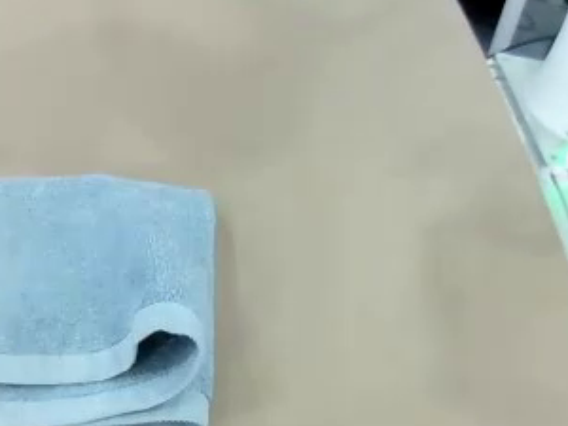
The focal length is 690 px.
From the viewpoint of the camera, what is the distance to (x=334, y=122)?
0.573 metres

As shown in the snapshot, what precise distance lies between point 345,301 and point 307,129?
174mm

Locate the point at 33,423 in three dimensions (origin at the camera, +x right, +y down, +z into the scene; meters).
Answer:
(-0.136, 0.113, 0.344)

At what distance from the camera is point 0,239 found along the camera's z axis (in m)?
0.435

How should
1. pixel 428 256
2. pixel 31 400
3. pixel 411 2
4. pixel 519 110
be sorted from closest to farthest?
pixel 31 400 → pixel 428 256 → pixel 411 2 → pixel 519 110

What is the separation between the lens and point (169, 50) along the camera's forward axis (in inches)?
24.26

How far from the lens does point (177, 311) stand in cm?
38.3

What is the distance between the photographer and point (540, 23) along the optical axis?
8.711 feet

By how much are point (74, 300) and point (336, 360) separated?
0.544 feet

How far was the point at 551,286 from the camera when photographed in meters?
0.481

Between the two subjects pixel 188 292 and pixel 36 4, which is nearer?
pixel 188 292

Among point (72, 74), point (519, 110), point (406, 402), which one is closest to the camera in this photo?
point (406, 402)

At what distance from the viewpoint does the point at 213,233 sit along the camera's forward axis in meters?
0.456

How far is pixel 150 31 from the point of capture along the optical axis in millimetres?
637

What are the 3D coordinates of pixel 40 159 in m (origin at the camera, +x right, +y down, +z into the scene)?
(-0.181, -0.043, 0.494)

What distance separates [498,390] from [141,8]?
49.3 cm

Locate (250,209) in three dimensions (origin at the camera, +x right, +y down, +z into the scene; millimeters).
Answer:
(-23, -3, 487)

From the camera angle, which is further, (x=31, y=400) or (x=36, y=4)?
(x=36, y=4)

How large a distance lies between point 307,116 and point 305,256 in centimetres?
15.5

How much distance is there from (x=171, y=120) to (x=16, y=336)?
230mm

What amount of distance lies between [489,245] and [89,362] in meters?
0.299

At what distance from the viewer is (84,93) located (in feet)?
1.825

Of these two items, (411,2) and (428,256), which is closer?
(428,256)
